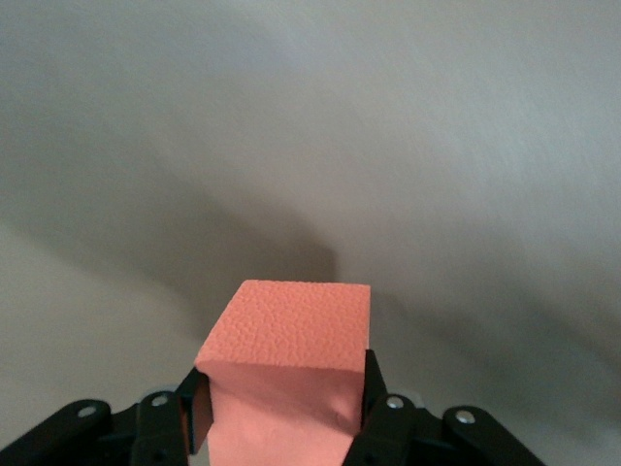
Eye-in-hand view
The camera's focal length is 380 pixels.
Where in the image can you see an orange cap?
not found
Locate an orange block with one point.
(291, 335)
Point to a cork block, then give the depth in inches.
no cork block in view
